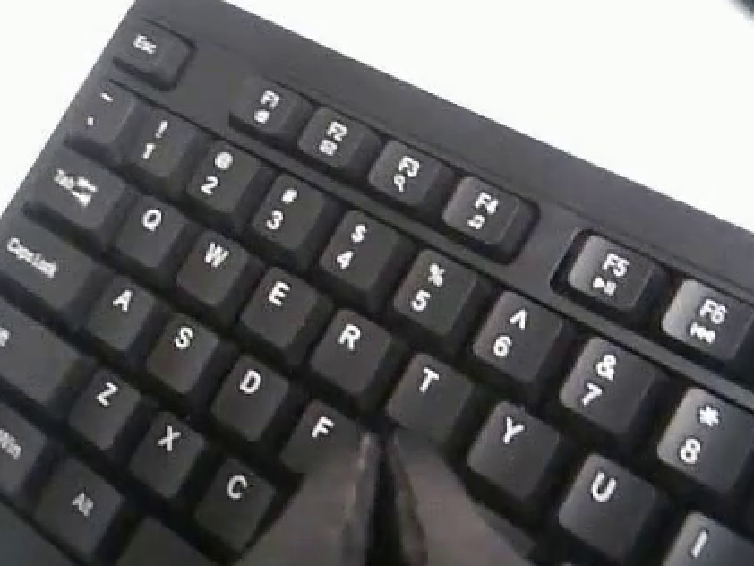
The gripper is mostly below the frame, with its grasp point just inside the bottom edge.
Your fingertips get to the keyboard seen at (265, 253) if you move the hand 2 centimeters to the left, 1 centimeter up and 9 centimeters forward.
